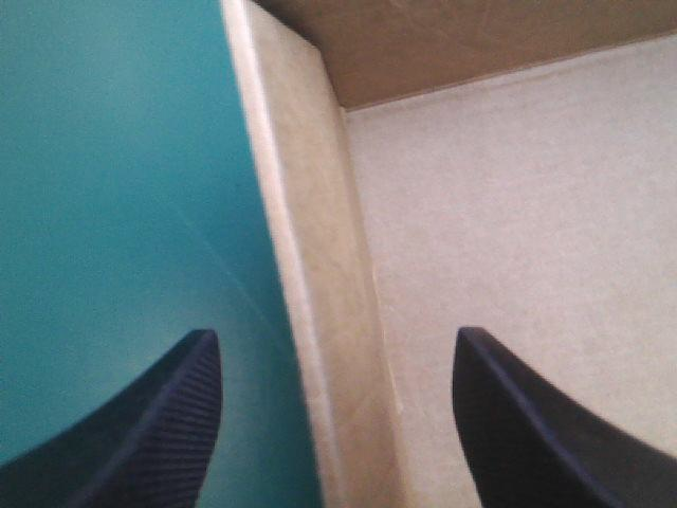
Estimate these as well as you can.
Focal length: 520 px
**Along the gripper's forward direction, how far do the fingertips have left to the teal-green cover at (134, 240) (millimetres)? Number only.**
91

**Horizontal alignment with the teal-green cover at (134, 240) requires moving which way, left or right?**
left

